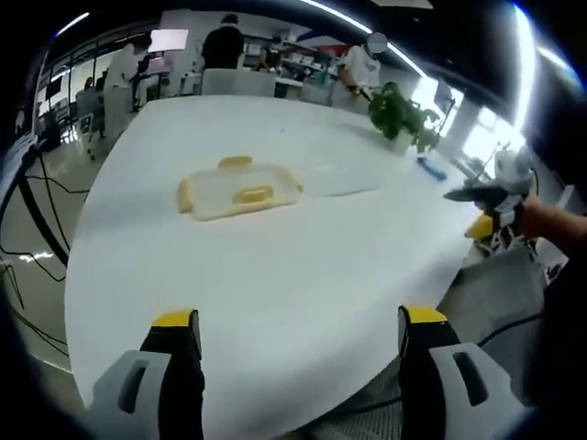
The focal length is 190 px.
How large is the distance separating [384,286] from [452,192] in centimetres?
24.2

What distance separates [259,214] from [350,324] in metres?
0.189

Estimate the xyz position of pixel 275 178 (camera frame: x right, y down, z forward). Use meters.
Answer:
(-0.042, -0.074, 0.343)

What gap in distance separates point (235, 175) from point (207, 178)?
49 millimetres

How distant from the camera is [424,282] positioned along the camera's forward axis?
0.848ft

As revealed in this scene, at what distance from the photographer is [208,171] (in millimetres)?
305

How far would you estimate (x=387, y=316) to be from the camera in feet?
0.670

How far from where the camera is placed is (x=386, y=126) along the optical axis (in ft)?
2.447

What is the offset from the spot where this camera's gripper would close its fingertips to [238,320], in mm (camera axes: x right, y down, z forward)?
(-57, 48, 40)

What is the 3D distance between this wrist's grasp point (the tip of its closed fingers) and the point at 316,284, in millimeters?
100

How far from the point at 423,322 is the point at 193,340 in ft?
0.383

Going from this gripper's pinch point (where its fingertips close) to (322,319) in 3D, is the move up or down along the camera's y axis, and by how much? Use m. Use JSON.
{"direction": "down", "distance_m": 0.057}

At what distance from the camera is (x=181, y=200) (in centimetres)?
24.8

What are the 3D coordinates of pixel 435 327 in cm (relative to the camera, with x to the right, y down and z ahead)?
(6.8, 5.4, 6.8)

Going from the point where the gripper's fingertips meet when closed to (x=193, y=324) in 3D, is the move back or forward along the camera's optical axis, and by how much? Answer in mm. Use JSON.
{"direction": "back", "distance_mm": 42}

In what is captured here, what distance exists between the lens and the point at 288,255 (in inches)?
9.39

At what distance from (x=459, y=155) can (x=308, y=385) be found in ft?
14.180

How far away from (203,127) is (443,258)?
0.680m

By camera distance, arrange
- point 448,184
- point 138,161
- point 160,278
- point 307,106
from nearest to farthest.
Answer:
point 160,278, point 138,161, point 448,184, point 307,106

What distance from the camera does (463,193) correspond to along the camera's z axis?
274mm

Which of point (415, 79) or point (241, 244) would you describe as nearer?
point (241, 244)

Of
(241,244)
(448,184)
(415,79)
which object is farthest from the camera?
(415,79)

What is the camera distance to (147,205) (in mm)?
225

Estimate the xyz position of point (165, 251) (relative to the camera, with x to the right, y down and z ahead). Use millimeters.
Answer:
(-159, 38, 189)

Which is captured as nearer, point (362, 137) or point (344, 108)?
point (362, 137)

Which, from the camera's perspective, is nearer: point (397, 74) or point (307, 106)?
point (307, 106)

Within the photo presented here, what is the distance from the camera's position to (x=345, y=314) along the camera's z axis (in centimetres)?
19.7
